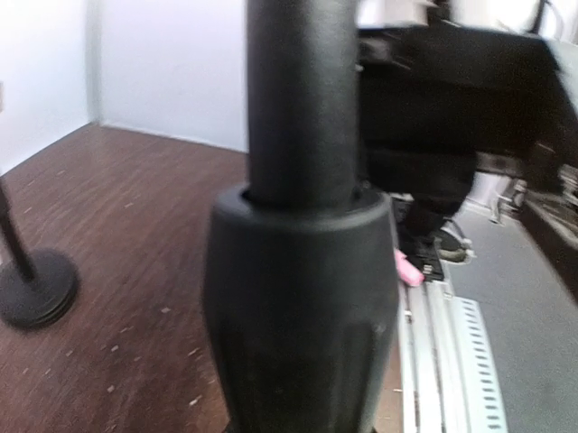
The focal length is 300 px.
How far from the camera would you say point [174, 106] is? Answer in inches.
Looks like 25 in.
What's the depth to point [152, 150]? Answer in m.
Maybe 0.54 m.
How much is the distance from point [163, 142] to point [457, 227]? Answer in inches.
roughly 24 in
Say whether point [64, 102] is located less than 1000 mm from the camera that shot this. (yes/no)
yes
